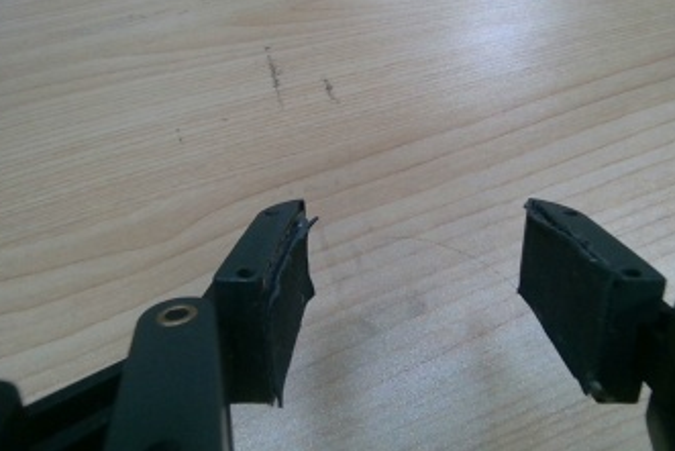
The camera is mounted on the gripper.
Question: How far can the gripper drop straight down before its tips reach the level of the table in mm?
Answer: 29

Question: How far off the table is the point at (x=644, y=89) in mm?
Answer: 0

